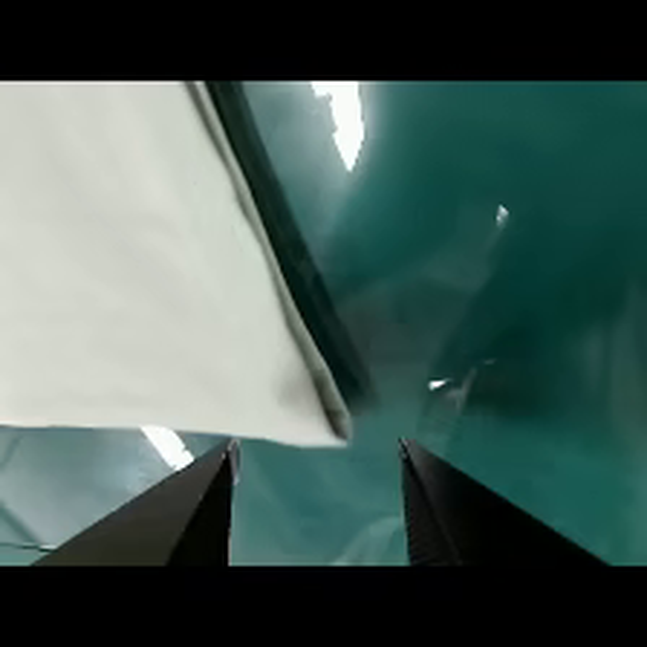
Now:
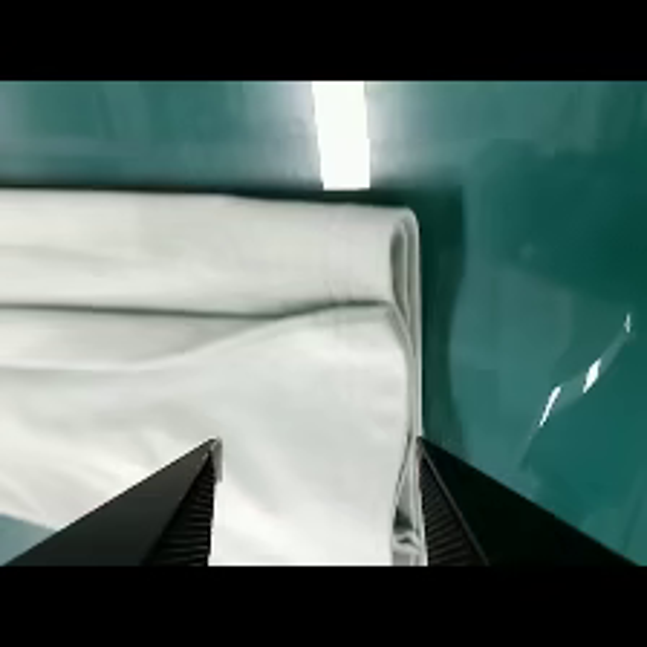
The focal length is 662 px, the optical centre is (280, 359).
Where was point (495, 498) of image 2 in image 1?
on the gripper
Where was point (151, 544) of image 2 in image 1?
on the gripper
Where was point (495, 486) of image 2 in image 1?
on the gripper
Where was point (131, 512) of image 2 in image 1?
on the gripper
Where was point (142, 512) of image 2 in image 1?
on the gripper
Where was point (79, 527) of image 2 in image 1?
on the gripper
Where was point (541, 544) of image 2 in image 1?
on the gripper
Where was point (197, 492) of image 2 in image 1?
on the gripper
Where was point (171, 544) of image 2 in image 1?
on the gripper
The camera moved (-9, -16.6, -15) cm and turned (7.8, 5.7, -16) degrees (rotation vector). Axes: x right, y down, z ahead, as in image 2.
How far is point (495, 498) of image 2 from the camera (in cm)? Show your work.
Match in image 1: it moves with the camera, so can't triangulate
Depth ≈ 13.4 cm
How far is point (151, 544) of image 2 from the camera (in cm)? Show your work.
Match in image 1: it moves with the camera, so can't triangulate
Depth ≈ 11.4 cm
